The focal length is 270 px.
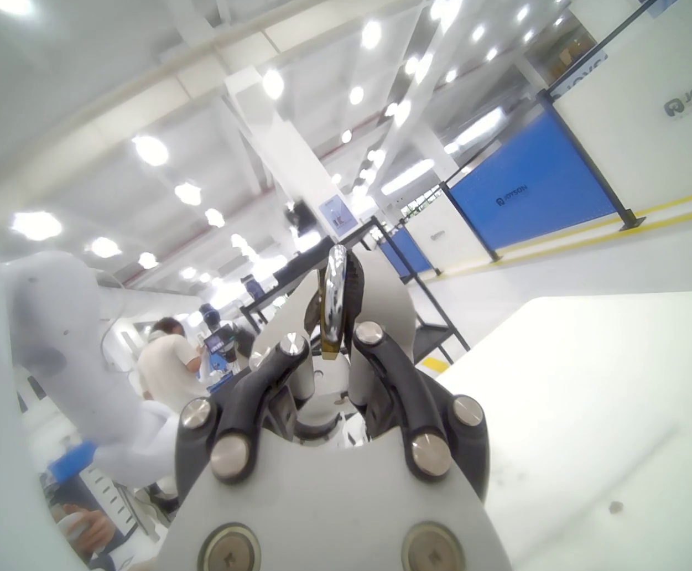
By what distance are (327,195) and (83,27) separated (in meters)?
2.856

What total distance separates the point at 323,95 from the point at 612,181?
3804mm

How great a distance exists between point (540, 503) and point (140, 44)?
4.105m

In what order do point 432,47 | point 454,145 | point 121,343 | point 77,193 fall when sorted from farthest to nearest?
point 454,145
point 121,343
point 432,47
point 77,193

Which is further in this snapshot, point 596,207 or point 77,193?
point 77,193

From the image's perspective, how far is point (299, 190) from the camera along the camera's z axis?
3411 millimetres

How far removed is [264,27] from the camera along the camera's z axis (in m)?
2.857

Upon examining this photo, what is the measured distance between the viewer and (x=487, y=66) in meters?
4.669

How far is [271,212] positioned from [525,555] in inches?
236.77

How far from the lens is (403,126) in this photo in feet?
16.449

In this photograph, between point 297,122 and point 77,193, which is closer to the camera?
point 77,193

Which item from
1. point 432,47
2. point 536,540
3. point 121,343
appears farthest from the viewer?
point 121,343

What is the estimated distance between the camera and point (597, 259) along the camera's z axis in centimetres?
179.7

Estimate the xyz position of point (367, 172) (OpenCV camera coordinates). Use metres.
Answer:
(0.495, -2.624, 6.075)

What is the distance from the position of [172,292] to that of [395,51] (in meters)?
6.306

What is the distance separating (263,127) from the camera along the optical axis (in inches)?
129.85

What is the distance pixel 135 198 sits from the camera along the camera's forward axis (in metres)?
3.613

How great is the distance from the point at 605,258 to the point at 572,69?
1.256 meters

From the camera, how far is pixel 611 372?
35.8 centimetres

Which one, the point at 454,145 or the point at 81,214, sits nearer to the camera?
the point at 81,214

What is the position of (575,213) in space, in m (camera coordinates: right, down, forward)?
(1.929, -0.599, 2.160)

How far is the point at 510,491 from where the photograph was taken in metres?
0.312

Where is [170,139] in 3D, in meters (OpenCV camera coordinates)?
(-2.271, -1.890, 3.226)
